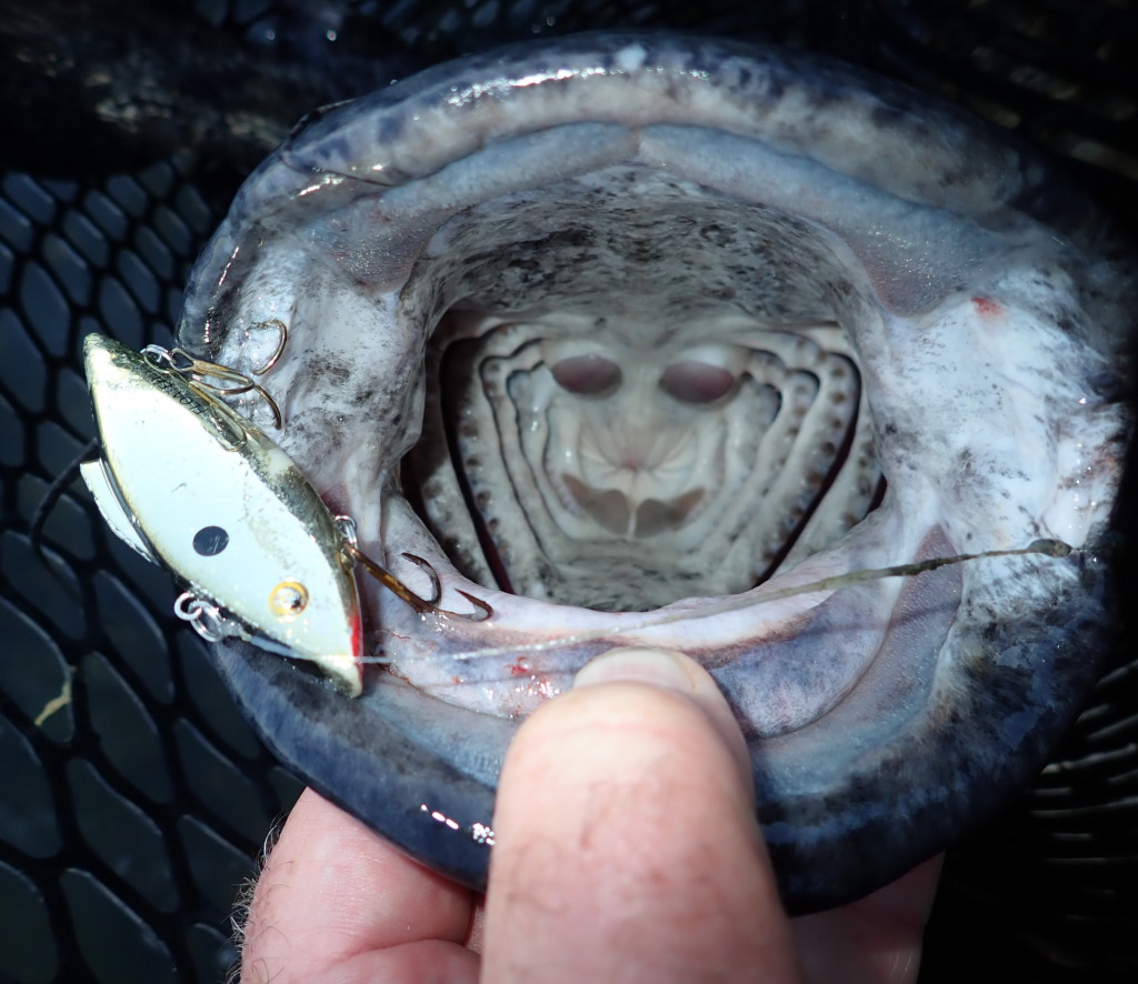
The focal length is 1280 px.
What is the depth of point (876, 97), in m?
0.155
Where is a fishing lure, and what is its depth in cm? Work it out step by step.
Pixel: (227, 512)
Edge pixels: (83, 348), (360, 690)
Span in pixels = sqrt((360 - 83)^2 + (690 - 348)^2) = 440 px
Real span: about 5.6 cm
Distance = focal length * real span / span in pixels = 1280 * 5.6 / 440 = 16.3 cm
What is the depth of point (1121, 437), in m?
0.160
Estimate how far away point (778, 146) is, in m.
0.161
